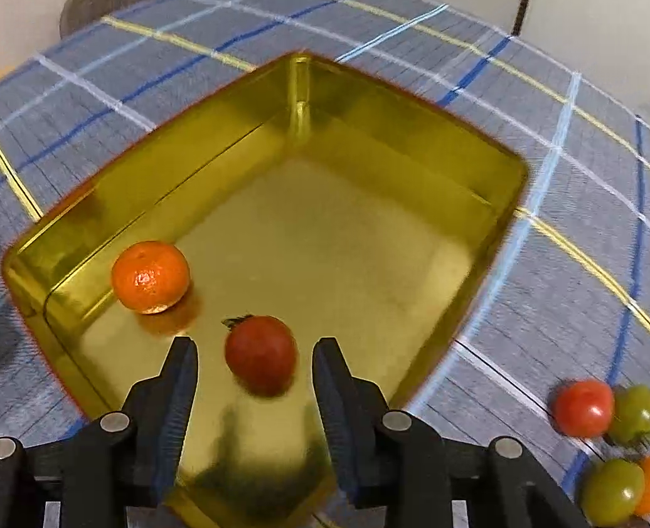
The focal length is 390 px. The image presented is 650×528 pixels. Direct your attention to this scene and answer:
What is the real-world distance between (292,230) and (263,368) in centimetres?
8.9

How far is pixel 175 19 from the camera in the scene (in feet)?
1.220

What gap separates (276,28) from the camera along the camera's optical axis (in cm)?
35.6

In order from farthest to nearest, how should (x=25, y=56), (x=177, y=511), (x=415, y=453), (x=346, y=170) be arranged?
1. (x=25, y=56)
2. (x=346, y=170)
3. (x=177, y=511)
4. (x=415, y=453)

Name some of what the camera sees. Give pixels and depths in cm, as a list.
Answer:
- mandarin (150, 276): 16.0 cm
- red tomato (261, 354): 15.0 cm

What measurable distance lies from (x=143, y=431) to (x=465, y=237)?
202 millimetres

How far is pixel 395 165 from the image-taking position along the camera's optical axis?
0.247 metres

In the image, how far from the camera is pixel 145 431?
71 millimetres

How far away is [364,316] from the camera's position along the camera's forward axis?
7.53 inches

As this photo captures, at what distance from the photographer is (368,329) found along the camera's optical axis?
0.617 feet

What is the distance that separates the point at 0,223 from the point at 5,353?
0.106 m

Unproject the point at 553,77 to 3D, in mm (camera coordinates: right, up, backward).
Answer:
(285, 212, -363)

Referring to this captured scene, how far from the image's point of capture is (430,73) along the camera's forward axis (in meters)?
0.325

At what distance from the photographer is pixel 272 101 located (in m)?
0.249

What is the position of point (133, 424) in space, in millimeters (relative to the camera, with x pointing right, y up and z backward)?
(-40, -35, -70)

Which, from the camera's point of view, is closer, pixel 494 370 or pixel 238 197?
pixel 494 370

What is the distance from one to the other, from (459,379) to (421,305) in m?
0.043

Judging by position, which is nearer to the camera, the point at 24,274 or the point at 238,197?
the point at 24,274
